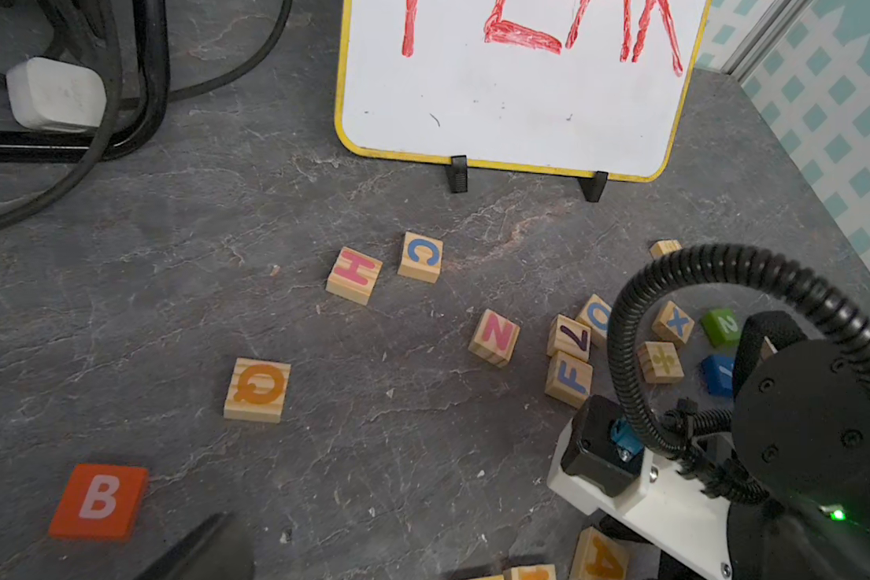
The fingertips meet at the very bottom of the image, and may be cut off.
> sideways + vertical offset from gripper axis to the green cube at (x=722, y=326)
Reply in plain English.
To line the gripper up with the green cube at (x=722, y=326) in its own frame, it should move 20.6 centimeters to the right and 19.4 centimeters down.
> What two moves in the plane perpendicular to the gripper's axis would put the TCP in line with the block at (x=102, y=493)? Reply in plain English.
Aligning the claw with the block at (x=102, y=493) in the gripper's own frame takes 18.7 centimeters to the left and 12.1 centimeters down.
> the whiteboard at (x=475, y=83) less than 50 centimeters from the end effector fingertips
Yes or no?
Yes
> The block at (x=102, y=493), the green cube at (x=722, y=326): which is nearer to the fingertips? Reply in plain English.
The jaws are nearer to one of the block at (x=102, y=493) and the green cube at (x=722, y=326), namely the block.
